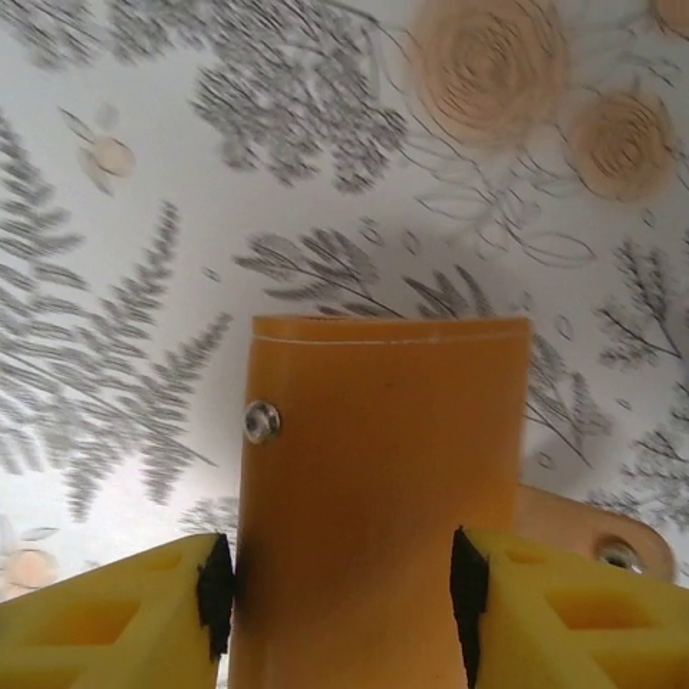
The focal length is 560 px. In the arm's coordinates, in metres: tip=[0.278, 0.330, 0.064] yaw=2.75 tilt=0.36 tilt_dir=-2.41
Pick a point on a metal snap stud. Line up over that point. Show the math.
Metal snap stud: pixel (261, 416)
Spot straight below the gripper: (337, 538)
Error right in the image ≈ -0.013 m
Error up in the image ≈ 0.023 m
Image right, in the arm's axes = (cos(yaw), sin(yaw)) = (cos(2.75), sin(2.75)) = (-0.924, 0.382)
Image up, in the arm's axes = (-sin(yaw), cos(yaw)) = (-0.382, -0.924)
Move = error right × image right + error up × image up = -0.013 × (-0.924, 0.382) + 0.023 × (-0.382, -0.924) = (0.003, -0.026) m
Target = tip + move = (0.278, 0.330) + (0.003, -0.026) = (0.281, 0.304) m
Length of the move = √(0.003² + (-0.026)²) = 0.026 m
Already lined up (within 0.02 m)? 0.026 ≥ 0.02, so no
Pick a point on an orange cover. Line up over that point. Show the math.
Orange cover: pixel (395, 451)
Spot straight below the gripper: (337, 538)
Error right in the image ≈ 0.012 m
Error up in the image ≈ 0.014 m
Image right, in the arm's axes = (cos(yaw), sin(yaw)) = (cos(2.75), sin(2.75)) = (-0.924, 0.382)
Image up, in the arm's axes = (-sin(yaw), cos(yaw)) = (-0.382, -0.924)
Move = error right × image right + error up × image up = 0.012 × (-0.924, 0.382) + 0.014 × (-0.382, -0.924) = (-0.016, -0.008) m
Target = tip + move = (0.278, 0.330) + (-0.016, -0.008) = (0.262, 0.322) m
Length of the move = √((-0.016)² + (-0.008)²) = 0.018 m
Already lined up (within 0.02 m)? 0.018 < 0.02, so yes
